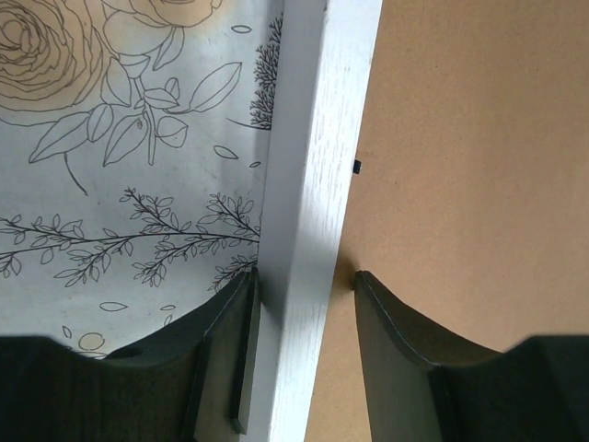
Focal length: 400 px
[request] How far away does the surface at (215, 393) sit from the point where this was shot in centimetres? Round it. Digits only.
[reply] 8
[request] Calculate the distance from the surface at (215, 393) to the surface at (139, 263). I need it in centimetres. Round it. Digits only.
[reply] 7
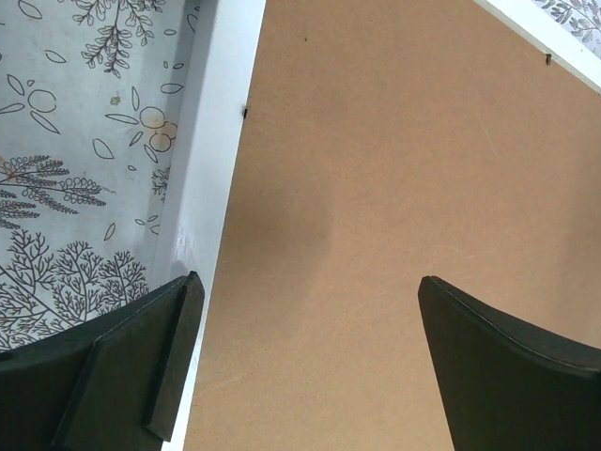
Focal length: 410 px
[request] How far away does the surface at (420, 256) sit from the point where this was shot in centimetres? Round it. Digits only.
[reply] 23
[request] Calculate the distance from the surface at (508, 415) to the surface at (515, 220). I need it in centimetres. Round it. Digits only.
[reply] 22
